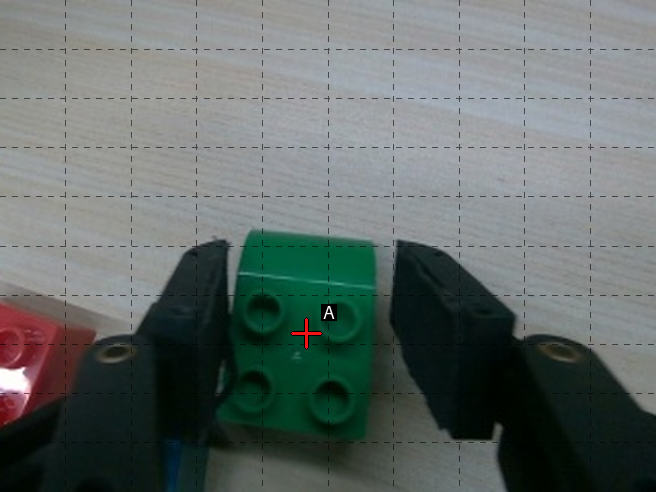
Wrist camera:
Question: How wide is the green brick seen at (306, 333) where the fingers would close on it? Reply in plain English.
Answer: A grasp on the green brick seen at (306, 333) requires a jaw opening of about 2.8 centimeters.

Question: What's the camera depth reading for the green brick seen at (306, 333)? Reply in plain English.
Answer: The green brick seen at (306, 333) appears at a camera distance of 8.6 centimeters.

